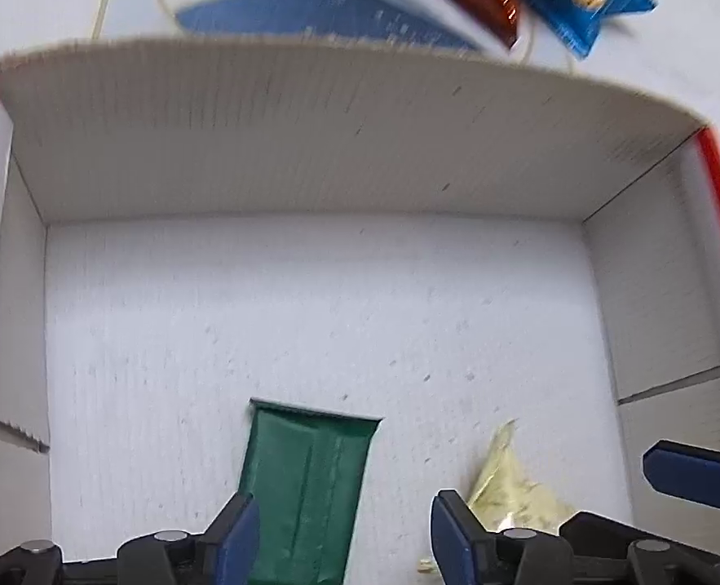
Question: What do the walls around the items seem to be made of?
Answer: Corrugated cardboard.

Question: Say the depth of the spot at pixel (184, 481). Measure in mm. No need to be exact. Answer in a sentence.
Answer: By my estimate, the spot at pixel (184, 481) is 230 mm from the camera.

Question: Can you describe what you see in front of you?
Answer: I'm looking down into an open, pale box with a green packet and a crumpled yellowish wrapper or bag inside. Dark gripper fingers with blue parts reach in from the bottom and right edges. Beyond the box's far wall, some shiny reddish-brown and blue packaging is partly visible on a light surface.

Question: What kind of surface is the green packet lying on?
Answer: The white bottom of an open box.

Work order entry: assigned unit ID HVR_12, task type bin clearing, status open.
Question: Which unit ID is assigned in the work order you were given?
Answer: The assigned unit ID is HVR_12.

